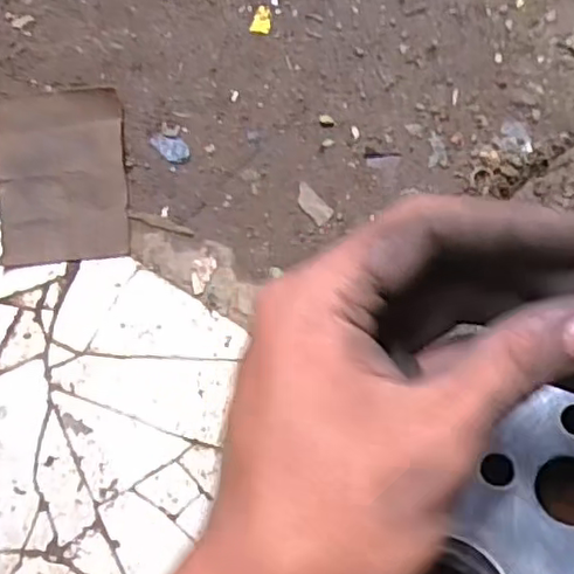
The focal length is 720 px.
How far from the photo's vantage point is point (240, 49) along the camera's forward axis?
418 millimetres

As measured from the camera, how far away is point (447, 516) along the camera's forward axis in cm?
18.0

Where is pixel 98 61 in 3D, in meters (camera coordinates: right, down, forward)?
(-0.110, -0.132, 0.414)

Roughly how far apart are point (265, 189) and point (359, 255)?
21.9 cm

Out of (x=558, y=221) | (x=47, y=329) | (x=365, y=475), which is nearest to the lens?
(x=365, y=475)

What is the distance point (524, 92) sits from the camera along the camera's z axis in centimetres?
41.7

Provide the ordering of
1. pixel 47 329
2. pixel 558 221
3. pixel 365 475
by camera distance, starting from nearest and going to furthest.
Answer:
pixel 365 475 → pixel 558 221 → pixel 47 329

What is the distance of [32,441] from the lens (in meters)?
0.393

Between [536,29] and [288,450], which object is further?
[536,29]

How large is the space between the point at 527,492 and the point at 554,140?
0.217m

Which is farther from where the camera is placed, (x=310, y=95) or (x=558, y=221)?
(x=310, y=95)

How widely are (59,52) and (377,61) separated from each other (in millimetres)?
187

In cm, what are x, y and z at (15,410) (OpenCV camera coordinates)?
(-15.0, 6.9, 39.5)

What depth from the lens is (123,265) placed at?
0.403 meters

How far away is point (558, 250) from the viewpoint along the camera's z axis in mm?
197

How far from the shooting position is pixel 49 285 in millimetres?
400

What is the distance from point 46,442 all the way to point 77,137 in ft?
0.564

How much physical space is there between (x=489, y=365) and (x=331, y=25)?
292 mm

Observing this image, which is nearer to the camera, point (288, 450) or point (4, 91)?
point (288, 450)

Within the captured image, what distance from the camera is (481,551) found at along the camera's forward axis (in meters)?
0.273

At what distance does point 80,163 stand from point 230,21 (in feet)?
0.398

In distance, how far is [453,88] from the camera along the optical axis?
0.420 m

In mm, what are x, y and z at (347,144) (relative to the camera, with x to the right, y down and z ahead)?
(35, -82, 415)
